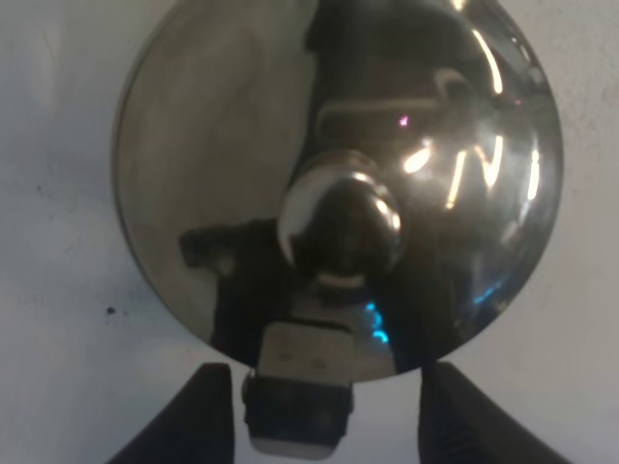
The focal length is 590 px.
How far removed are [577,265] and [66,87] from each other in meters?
0.177

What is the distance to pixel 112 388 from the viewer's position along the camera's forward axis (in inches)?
8.33

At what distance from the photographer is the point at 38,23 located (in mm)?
172

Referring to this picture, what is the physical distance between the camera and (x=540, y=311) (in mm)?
212

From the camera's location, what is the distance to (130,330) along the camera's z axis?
204mm

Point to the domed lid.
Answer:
(222, 156)

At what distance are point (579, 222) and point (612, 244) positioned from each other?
15 mm

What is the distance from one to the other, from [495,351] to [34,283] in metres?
0.163

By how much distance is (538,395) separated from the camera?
224 millimetres

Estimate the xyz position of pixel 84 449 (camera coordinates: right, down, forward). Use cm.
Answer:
(-8.3, 8.2, 22.0)

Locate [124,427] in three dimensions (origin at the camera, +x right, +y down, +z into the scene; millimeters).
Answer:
(-67, 73, 217)

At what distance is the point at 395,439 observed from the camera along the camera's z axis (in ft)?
0.744

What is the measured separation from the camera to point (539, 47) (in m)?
0.182

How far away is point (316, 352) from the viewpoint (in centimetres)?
10.5

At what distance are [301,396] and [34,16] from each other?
13.6 cm
